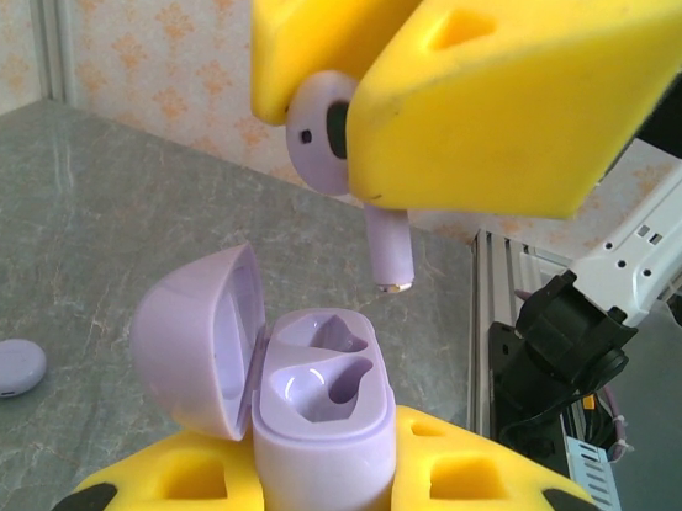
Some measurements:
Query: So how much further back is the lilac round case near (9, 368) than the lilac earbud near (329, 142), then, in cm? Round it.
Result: around 31 cm
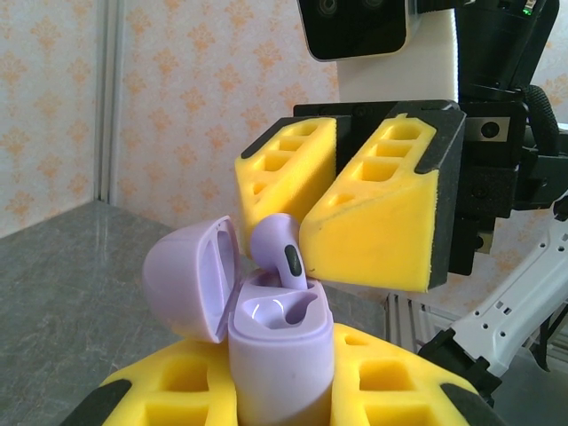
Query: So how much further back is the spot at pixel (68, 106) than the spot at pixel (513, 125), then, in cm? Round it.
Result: around 57 cm
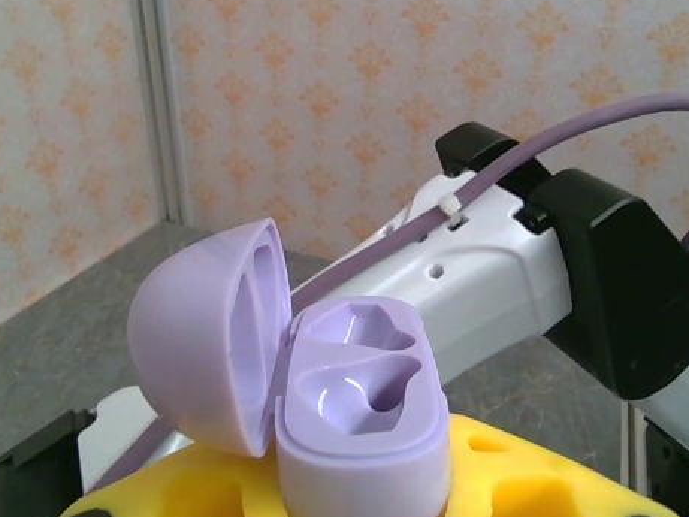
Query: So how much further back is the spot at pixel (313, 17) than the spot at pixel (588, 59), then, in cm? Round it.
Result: around 10 cm
